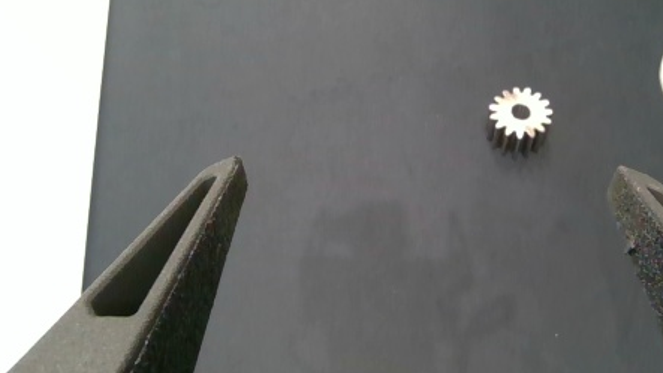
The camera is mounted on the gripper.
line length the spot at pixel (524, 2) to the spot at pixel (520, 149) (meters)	0.184
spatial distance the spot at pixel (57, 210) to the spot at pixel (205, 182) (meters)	0.395
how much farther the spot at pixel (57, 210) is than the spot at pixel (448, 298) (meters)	0.096
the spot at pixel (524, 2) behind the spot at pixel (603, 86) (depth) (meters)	0.063
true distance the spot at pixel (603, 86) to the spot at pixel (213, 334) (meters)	0.395
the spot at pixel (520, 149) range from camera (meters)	0.397
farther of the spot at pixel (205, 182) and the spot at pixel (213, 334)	spot at pixel (213, 334)
